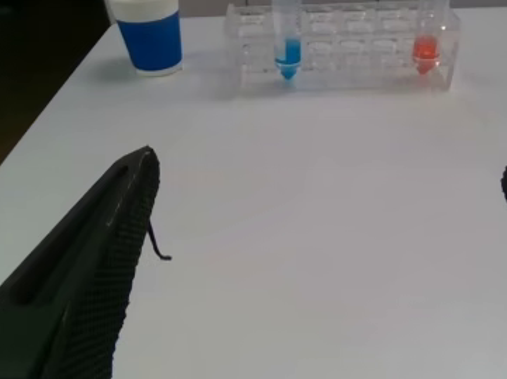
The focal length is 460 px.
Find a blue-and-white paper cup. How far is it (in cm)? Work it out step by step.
Position in the image: (145, 25)
Edge pixels: (120, 29), (179, 25)
Apparent span = √((179 - 120)² + (29 - 25)²) = 59 px
Actual span ≈ 6.3 cm
Depth = focal length · actual span / apparent span = 460 · 6.3 / 59 = 49.1 cm
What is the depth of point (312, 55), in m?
0.472
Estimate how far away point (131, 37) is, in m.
0.498
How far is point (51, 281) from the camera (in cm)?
7.8
